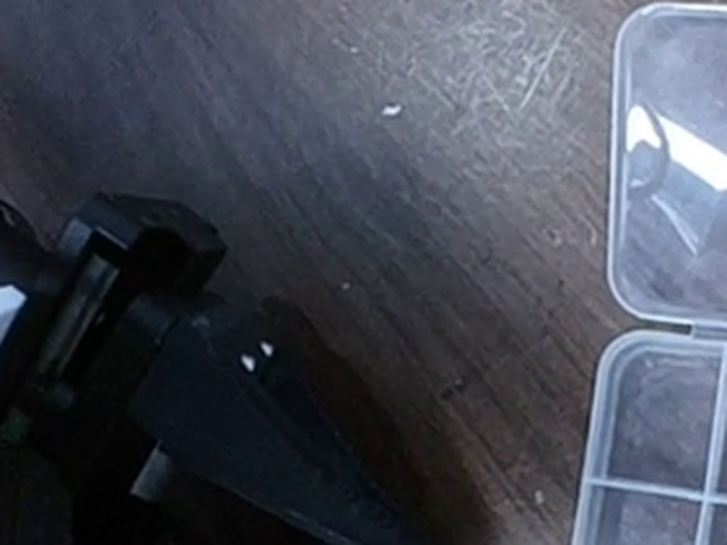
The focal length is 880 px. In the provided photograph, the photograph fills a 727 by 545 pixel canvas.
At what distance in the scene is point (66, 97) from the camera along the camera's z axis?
0.29 m

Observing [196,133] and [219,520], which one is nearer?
[219,520]

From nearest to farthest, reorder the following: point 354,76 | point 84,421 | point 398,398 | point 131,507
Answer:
point 84,421
point 131,507
point 398,398
point 354,76

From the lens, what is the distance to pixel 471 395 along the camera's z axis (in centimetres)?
20.5

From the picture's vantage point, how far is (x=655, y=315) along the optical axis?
179mm

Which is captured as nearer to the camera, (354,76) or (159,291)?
(159,291)

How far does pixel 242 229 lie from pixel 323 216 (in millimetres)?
26

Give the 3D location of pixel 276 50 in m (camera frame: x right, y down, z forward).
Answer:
(-0.026, -0.065, 0.255)

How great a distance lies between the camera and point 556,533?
0.19 m

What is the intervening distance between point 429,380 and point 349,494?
4.8cm

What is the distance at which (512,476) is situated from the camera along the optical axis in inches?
7.74

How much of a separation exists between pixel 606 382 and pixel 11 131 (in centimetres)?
23.2

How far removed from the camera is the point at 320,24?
0.25 meters

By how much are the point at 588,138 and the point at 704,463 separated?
0.08 metres

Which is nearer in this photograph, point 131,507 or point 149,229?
point 149,229

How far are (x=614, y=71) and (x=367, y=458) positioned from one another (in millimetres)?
113

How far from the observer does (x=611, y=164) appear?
0.663ft

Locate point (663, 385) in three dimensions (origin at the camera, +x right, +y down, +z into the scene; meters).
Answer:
(0.065, 0.024, 0.182)

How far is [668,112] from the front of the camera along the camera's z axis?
0.20m

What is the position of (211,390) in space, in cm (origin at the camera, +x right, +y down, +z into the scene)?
(-2.8, 2.1, 16.1)

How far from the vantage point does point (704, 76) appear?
0.644 feet

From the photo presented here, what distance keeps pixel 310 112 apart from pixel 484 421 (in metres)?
0.10

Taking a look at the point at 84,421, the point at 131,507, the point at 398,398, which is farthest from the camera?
the point at 398,398
